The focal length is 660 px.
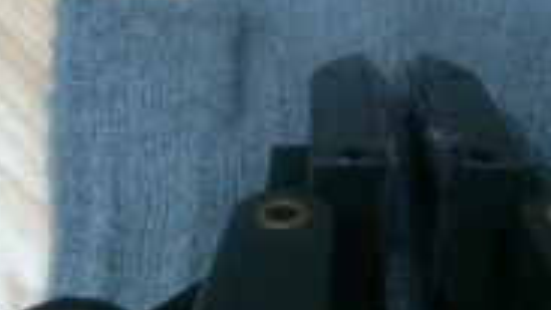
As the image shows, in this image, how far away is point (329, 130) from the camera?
0.08 m

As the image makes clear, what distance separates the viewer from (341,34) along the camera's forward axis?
101mm

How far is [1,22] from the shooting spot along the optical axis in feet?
0.42

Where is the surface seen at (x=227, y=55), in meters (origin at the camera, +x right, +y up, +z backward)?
(-0.007, 0.015, -0.099)

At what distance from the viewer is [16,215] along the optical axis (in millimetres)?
120

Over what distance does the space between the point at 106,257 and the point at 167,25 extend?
0.04m

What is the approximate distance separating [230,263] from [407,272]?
3.1 cm

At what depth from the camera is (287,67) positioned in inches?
3.95

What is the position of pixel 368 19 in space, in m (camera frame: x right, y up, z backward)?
(0.015, 0.021, -0.101)

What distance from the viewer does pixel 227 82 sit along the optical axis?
98mm

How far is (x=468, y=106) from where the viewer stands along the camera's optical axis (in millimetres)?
83

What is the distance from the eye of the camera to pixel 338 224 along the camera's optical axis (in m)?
0.08

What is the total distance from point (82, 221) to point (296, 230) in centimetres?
4.1

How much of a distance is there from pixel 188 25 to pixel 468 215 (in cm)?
5.0

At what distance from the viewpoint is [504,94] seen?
0.10m

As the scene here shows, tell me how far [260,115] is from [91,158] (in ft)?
0.08

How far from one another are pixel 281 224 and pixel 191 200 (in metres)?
0.03

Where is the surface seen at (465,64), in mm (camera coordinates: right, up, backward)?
(29, 14, -98)
